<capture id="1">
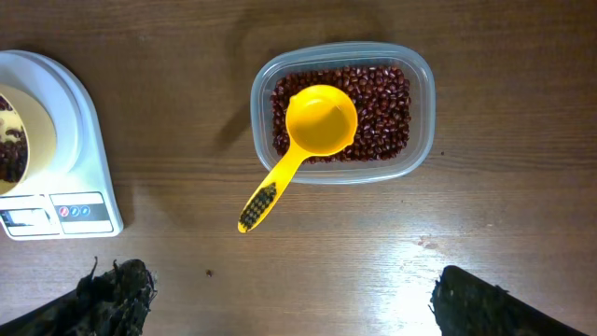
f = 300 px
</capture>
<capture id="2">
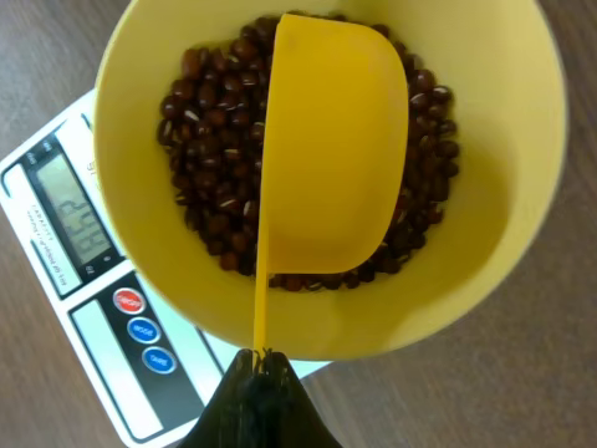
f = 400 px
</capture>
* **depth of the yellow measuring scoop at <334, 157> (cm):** 9.7
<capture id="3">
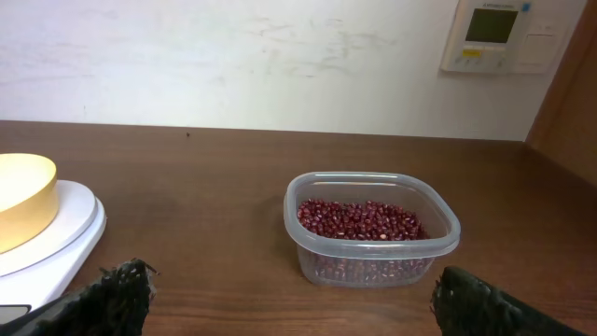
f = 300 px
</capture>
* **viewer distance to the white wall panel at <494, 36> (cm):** 54.9
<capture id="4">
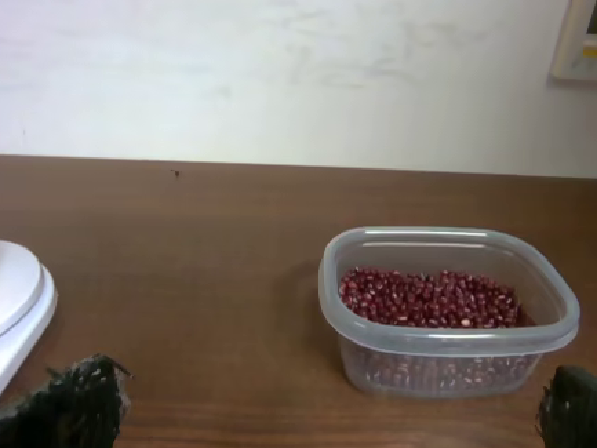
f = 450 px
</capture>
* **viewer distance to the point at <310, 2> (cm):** 52.6
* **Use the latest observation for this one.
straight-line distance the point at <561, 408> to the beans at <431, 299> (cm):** 22.8
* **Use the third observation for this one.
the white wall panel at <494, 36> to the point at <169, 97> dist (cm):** 61.9
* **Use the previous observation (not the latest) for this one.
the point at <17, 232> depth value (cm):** 25.5
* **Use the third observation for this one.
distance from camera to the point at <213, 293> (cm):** 28.3
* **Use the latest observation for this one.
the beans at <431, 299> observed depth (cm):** 30.8
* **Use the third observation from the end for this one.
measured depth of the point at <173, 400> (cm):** 16.8
